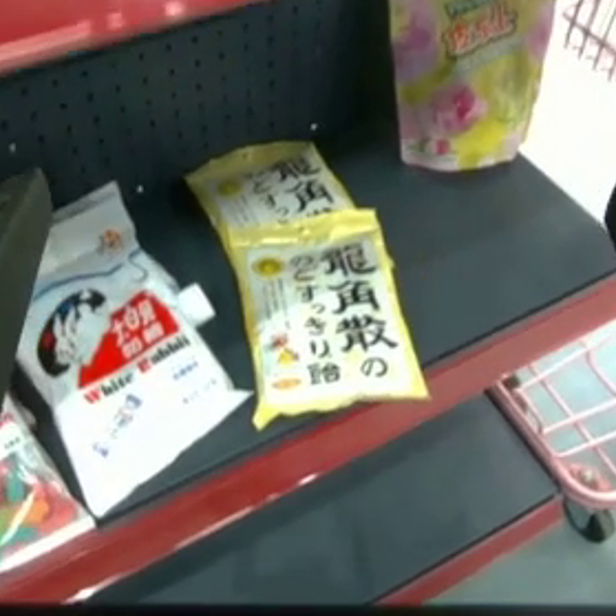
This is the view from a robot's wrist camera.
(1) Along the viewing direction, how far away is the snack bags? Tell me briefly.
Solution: Close to 23.2 inches.
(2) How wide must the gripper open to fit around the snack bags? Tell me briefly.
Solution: I'd put it at 4.8 inches.
